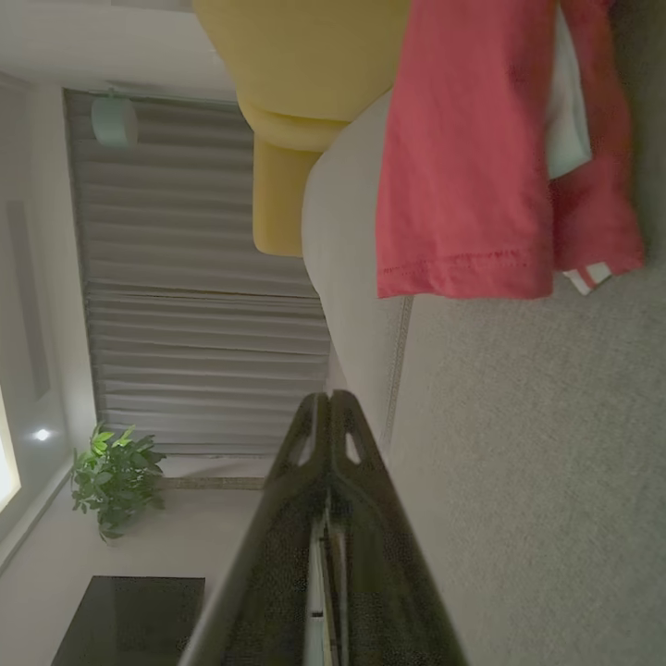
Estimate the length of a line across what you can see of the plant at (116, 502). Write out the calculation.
Actual size: about 74.0 cm
Edges: (115, 538), (119, 438)
Size in pixels = sqrt((119 - 115)^2 + (538 - 438)^2) = 100 px
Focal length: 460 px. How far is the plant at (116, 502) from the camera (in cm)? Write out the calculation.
Distance = focal length * actual size / size in pixels = 460 * 74.0 / 100 = 340.4 cm
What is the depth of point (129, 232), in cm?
356.4
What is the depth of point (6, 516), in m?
3.25
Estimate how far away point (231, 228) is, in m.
3.61
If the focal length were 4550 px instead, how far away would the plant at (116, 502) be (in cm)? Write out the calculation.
Distance = focal length * actual size / size in pixels = 4550 * 74.0 / 100 = 3367.0 cm
